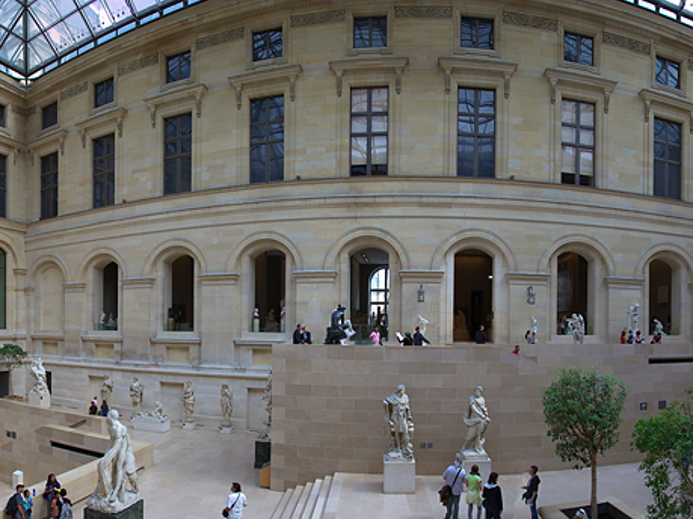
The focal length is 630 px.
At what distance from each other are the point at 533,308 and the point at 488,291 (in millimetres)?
6675

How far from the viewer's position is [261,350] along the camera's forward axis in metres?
24.7

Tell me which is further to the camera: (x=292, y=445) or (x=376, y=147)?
(x=376, y=147)

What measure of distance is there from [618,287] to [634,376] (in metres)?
6.74

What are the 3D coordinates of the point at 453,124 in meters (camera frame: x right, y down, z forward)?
(4.03, -5.16, 24.50)

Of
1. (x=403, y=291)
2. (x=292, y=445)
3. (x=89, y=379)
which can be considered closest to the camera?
(x=292, y=445)

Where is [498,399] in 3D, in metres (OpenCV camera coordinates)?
(4.07, 3.79, 17.19)

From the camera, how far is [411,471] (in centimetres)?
1511

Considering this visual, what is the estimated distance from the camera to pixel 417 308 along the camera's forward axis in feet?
77.3

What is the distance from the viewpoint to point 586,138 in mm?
26241

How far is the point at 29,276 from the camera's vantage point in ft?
104

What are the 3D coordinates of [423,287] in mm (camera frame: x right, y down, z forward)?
(2796, 1055, 23569)

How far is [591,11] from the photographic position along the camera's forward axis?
25735 mm

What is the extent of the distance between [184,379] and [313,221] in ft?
27.7

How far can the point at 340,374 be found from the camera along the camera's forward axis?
1695 centimetres

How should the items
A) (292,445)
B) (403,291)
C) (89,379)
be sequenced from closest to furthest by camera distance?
(292,445) → (403,291) → (89,379)

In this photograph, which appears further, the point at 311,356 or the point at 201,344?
the point at 201,344

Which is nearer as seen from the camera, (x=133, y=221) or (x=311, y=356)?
(x=311, y=356)

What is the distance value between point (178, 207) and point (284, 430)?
41.9 ft

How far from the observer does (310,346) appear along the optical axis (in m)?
17.4

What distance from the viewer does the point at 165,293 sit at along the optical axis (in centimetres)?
2697

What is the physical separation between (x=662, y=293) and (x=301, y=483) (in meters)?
25.3

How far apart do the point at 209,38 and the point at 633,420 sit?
70.2 ft
